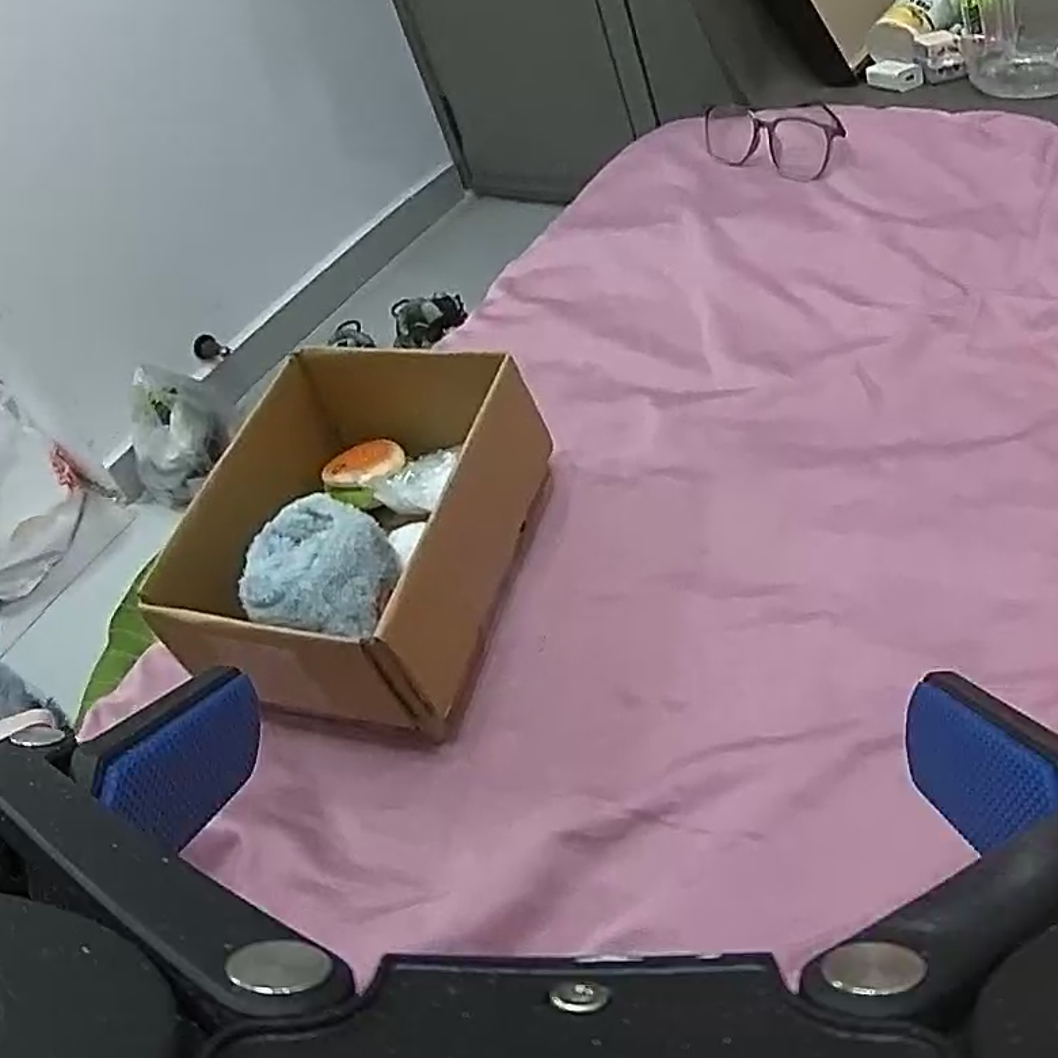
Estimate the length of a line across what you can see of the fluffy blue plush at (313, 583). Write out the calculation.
Real size ≈ 6.8 cm
Edge pixels: (292, 629), (350, 506)
Apparent size = √((350 - 292)² + (629 - 506)²) = 136 px
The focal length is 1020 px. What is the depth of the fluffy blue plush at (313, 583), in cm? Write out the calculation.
Depth = focal length × real size / apparent size = 1020 × 6.8 / 136 = 51.0 cm
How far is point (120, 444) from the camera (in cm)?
152.6
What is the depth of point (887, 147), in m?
0.759
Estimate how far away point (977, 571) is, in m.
0.457
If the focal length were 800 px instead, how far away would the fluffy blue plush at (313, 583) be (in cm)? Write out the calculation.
Depth = focal length × real size / apparent size = 800 × 6.8 / 136 = 40.0 cm
